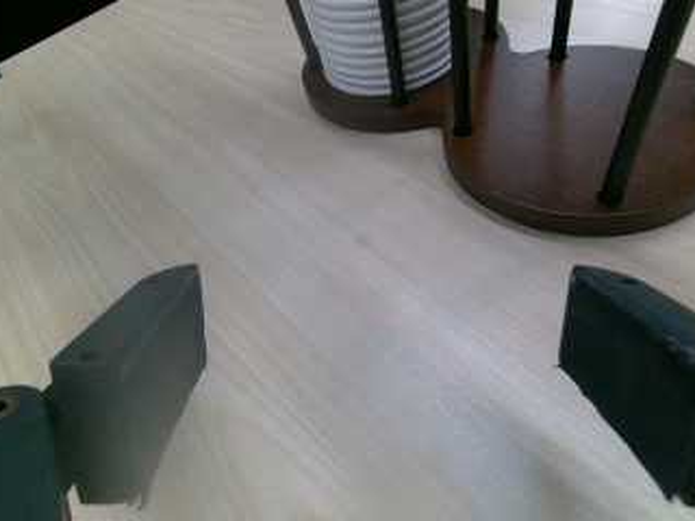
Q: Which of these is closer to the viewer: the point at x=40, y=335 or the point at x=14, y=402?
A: The point at x=14, y=402
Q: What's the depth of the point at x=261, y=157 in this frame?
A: 23.4 centimetres
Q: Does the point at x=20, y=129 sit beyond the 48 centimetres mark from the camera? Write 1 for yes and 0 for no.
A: 0
